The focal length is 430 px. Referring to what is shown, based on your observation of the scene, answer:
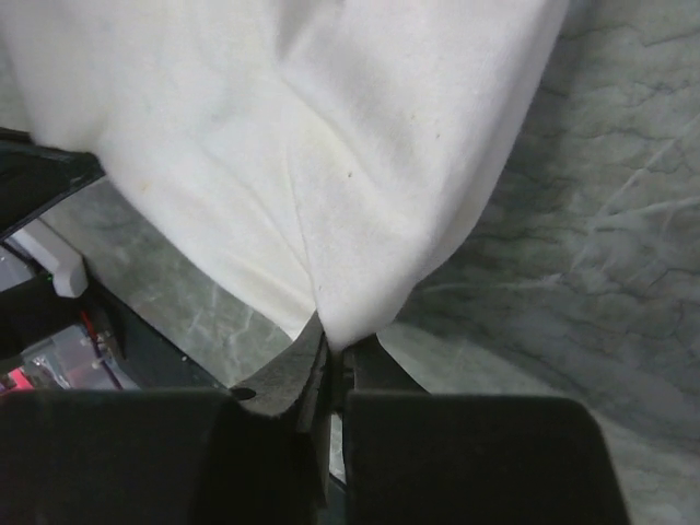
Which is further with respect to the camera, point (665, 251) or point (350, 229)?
point (350, 229)

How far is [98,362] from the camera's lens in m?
0.52

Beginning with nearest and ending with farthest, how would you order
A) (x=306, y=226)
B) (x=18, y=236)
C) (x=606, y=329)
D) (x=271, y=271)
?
(x=606, y=329) → (x=306, y=226) → (x=271, y=271) → (x=18, y=236)

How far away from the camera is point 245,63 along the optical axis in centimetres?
14.1

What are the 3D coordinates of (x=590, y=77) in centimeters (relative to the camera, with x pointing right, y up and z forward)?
(5.0, 3.9, 9.2)

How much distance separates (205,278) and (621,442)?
0.21m

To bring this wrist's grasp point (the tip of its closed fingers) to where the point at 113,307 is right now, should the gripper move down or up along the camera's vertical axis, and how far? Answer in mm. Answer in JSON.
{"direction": "down", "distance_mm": 26}

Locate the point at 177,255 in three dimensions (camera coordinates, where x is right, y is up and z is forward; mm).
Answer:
(-111, 3, 264)

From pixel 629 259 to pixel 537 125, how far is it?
39 millimetres

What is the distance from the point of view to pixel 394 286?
11.8 cm

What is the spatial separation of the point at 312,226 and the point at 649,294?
92mm

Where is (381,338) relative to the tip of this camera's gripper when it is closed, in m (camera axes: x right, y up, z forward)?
(0.014, -0.013, 0.026)

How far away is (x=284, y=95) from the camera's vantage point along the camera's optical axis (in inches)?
5.36

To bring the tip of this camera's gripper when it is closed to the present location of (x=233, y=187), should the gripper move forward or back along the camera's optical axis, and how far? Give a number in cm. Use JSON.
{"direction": "forward", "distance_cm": 1.9}

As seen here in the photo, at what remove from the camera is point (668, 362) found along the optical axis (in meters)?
0.11

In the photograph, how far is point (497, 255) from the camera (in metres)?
0.12

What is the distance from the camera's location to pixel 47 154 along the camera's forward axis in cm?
22.5

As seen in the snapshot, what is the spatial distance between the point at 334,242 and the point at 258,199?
1.89 inches

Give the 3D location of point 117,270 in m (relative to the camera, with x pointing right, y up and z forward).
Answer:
(-0.199, -0.009, 0.352)

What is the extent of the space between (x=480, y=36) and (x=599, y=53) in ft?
0.08

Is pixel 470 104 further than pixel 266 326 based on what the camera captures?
No

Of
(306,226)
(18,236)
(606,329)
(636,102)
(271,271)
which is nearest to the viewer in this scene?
(636,102)

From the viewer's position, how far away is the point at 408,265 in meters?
0.12

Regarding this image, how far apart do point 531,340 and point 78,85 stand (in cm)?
23.6

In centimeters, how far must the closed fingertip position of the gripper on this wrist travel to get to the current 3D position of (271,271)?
3.8

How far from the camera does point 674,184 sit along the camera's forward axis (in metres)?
0.09

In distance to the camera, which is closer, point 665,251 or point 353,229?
point 665,251
